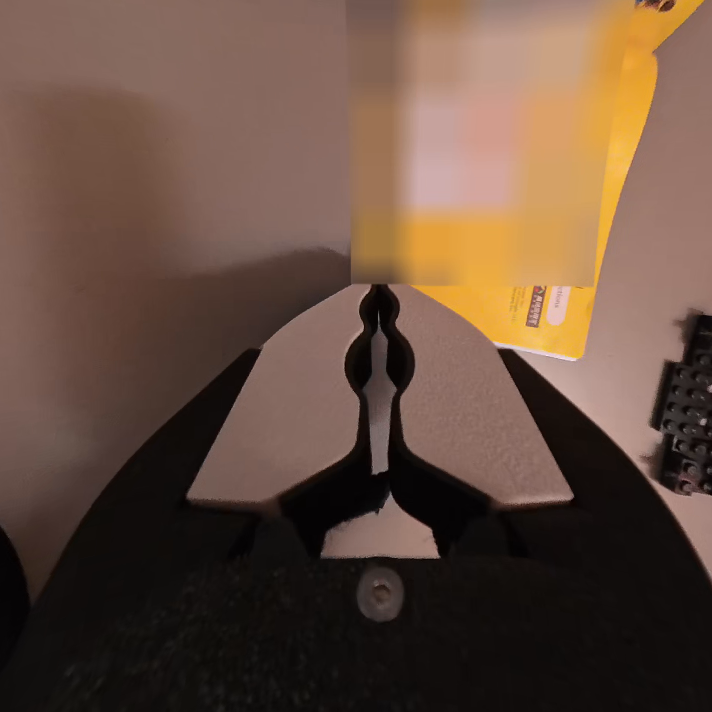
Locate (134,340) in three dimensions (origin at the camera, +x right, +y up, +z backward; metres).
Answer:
(-0.089, 0.008, -0.171)

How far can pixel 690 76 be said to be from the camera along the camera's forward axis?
0.156 meters

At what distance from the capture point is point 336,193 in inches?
6.40

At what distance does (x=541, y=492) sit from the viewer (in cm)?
6.6

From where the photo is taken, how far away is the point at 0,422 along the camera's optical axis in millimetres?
175

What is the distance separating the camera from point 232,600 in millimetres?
54

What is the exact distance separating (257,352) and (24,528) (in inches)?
6.15

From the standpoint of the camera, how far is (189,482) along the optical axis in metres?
0.071

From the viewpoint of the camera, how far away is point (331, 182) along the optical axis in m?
0.162

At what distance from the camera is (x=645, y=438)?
0.184 meters

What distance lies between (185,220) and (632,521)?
17.1 cm

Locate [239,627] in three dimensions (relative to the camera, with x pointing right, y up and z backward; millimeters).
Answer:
(-13, -31, -52)

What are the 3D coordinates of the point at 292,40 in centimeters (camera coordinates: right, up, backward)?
(-2.5, 12.9, -15.1)

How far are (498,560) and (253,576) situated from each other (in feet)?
0.104

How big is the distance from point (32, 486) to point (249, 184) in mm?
151

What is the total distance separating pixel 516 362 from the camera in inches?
3.55

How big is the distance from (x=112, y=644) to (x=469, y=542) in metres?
0.045
